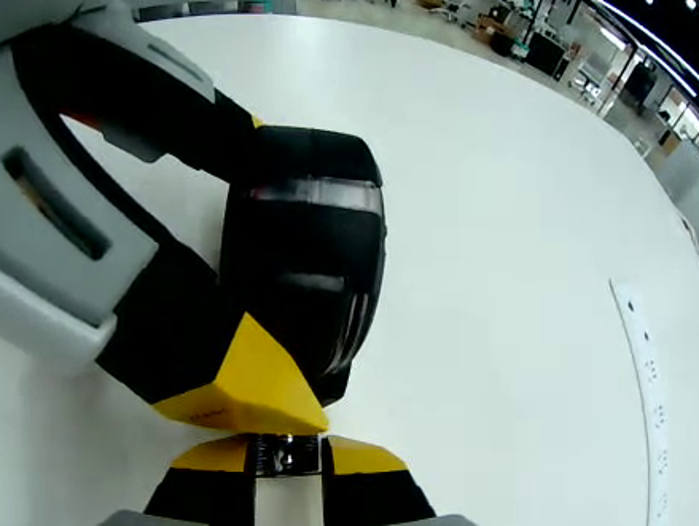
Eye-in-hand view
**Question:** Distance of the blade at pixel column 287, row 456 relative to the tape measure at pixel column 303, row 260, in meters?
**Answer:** 0.073 m

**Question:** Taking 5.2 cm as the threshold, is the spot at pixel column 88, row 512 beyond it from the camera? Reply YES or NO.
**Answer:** YES

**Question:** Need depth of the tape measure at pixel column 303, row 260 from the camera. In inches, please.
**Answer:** 3.2 in

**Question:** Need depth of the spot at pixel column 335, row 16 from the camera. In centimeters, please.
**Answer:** 267.5 cm

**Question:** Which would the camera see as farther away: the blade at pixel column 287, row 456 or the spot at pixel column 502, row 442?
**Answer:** the spot at pixel column 502, row 442

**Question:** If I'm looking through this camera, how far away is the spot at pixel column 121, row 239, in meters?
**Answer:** 0.049 m

